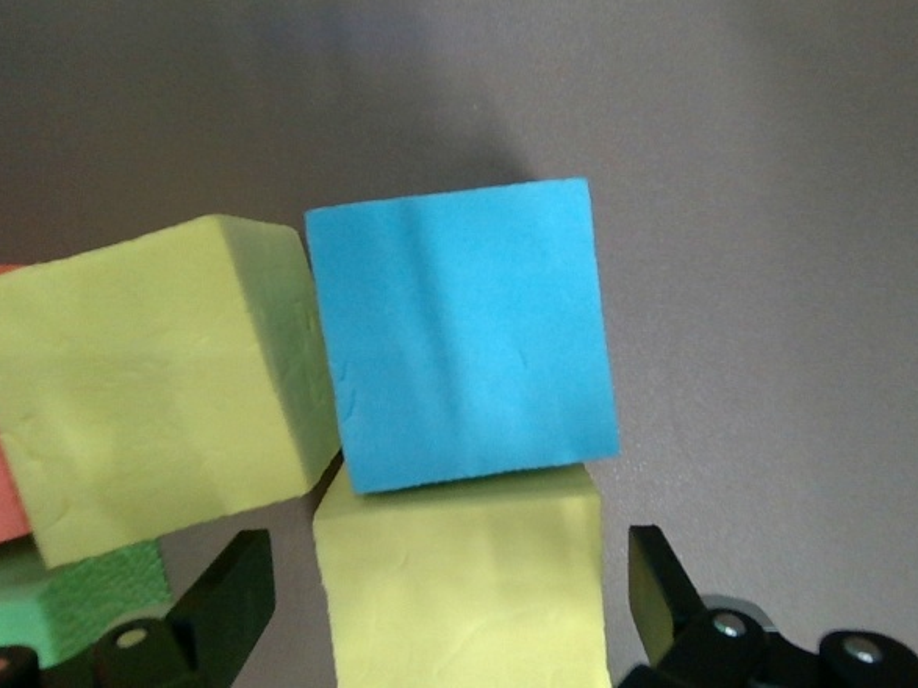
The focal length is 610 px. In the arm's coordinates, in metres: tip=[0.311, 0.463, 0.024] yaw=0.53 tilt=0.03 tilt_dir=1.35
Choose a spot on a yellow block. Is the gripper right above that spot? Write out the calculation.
Yellow block: pixel (465, 585)
Where the gripper would land: (451, 535)
Error right in the image ≈ 0.003 m
Error up in the image ≈ 0.004 m
Image right, in the arm's axes = (cos(yaw), sin(yaw)) = (cos(0.53), sin(0.53)) = (0.863, 0.506)
Image up, in the arm's axes = (-sin(yaw), cos(yaw)) = (-0.506, 0.863)
Move = error right × image right + error up × image up = 0.003 × (0.863, 0.506) + 0.004 × (-0.506, 0.863) = (0.001, 0.005) m
Goal = tip + move = (0.311, 0.463) + (0.001, 0.005) = (0.312, 0.468) m
Length of the move = √(0.001² + 0.005²) = 0.005 m
Lined up (within 0.02 m)? 0.005 < 0.02, so yes
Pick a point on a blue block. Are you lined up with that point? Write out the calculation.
Blue block: pixel (462, 311)
Where the gripper would land: (451, 535)
Error right in the image ≈ 0.005 m
Error up in the image ≈ 0.063 m
Image right, in the arm's axes = (cos(yaw), sin(yaw)) = (cos(0.53), sin(0.53)) = (0.863, 0.506)
Image up, in the arm's axes = (-sin(yaw), cos(yaw)) = (-0.506, 0.863)
Move = error right × image right + error up × image up = 0.005 × (0.863, 0.506) + 0.063 × (-0.506, 0.863) = (-0.028, 0.057) m
Goal = tip + move = (0.311, 0.463) + (-0.028, 0.057) = (0.283, 0.520) m
Length of the move = √((-0.028)² + 0.057²) = 0.064 m
Lined up (within 0.02 m)? 0.064 ≥ 0.02, so no
